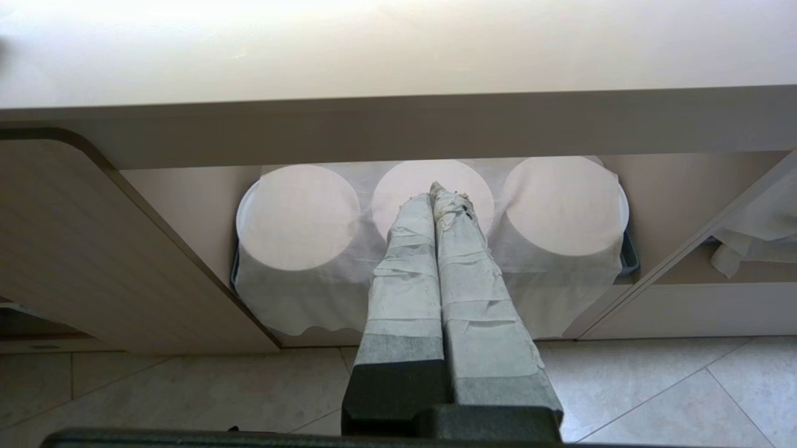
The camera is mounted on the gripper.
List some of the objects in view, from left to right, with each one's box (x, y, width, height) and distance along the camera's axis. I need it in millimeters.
wooden cabinet: [0, 139, 276, 214], 587 mm
white cloth: [234, 157, 389, 181], 775 mm
wooden cabinet: [580, 152, 217, 187], 859 mm
white cloth: [711, 169, 86, 109], 744 mm

